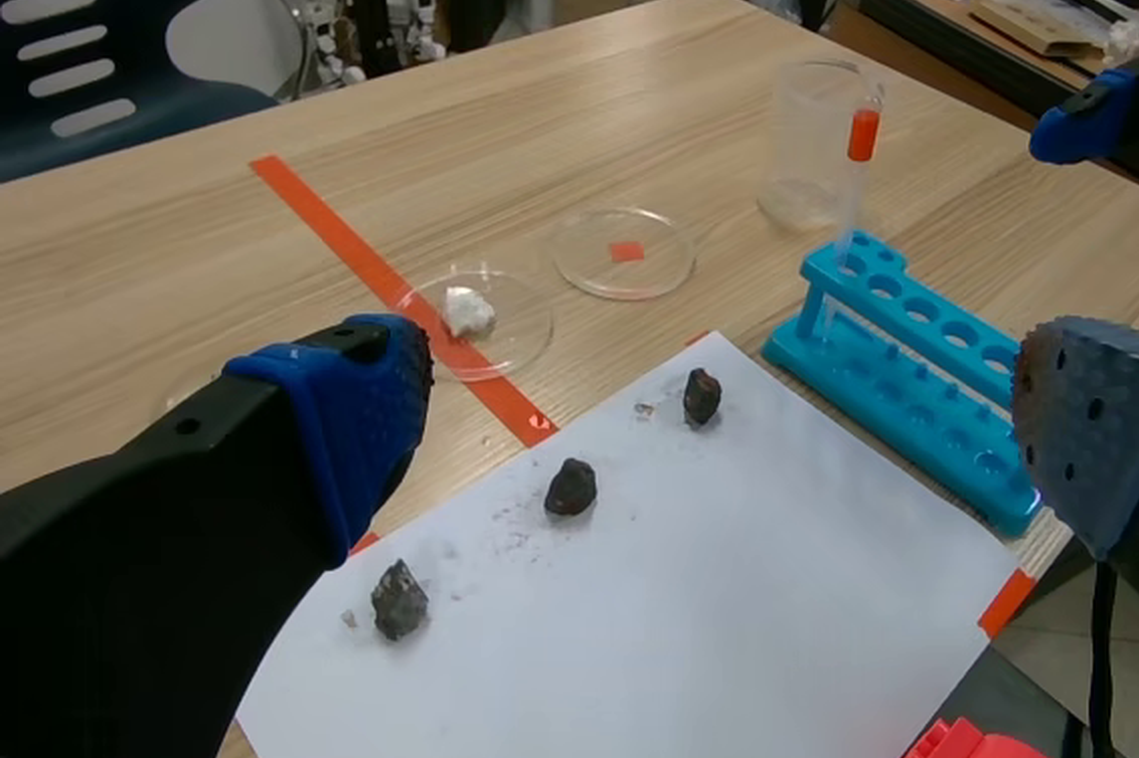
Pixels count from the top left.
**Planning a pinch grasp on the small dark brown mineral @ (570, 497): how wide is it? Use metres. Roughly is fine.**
Around 0.02 metres across.

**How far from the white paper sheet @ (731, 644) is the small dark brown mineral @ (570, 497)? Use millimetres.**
Best guess: 95 millimetres.

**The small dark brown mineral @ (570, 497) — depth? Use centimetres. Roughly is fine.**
The small dark brown mineral @ (570, 497) sits about 36 centimetres away.

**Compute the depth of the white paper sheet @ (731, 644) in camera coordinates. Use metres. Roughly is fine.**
0.33 metres or so.

